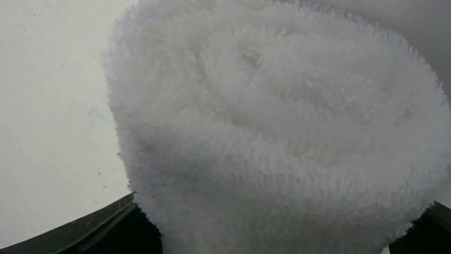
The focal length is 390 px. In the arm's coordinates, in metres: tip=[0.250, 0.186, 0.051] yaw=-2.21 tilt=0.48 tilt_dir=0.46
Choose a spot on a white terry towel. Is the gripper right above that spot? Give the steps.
White terry towel: at (301, 138)
Spot straight below the gripper: (275, 188)
Gap right in the picture: about 0.018 m
Gap up in the picture: about 0.047 m
Picture right, in the arm's axes = (cos(yaw), sin(yaw)) = (cos(-2.21), sin(-2.21)) = (-0.597, -0.803)
Picture up, in the arm's axes = (-sin(yaw), cos(yaw)) = (0.803, -0.597)
Move = gap right * picture right + gap up * picture up = 0.018 * (-0.597, -0.803) + 0.047 * (0.803, -0.597) = (0.027, -0.043) m
New position = tip + move = (0.250, 0.186) + (0.027, -0.043) = (0.277, 0.143) m
Distance to move = sqrt(0.027^2 + (-0.043)^2) = 0.051 m
Lined up (within 0.02 m)? 0.051 >= 0.02, so no
